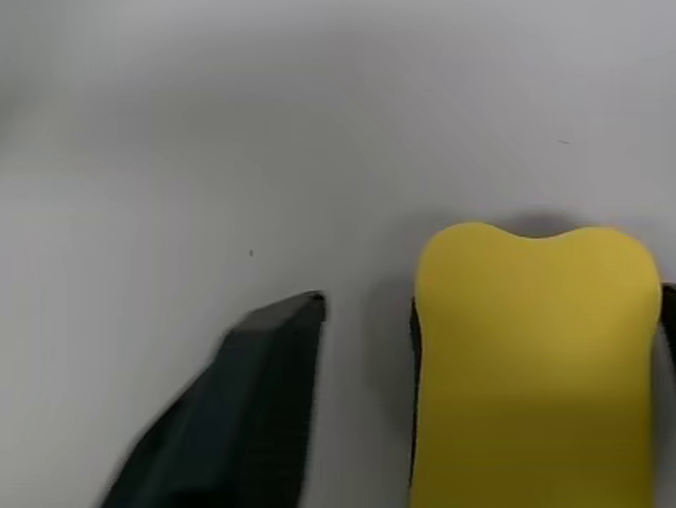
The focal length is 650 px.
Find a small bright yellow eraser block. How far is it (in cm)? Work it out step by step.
Position in the image: (531, 494)
Opposite edges: (417, 434), (650, 435)
Apparent span = sqrt((650 - 417)**2 + (435 - 434)**2) = 233 px
True span ~ 3.2 cm
Distance from the camera = focal length * true span / apparent span = 650 * 3.2 / 233 = 8.9 cm
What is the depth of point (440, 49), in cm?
11.8
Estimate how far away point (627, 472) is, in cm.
8.7
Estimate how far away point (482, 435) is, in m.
0.087
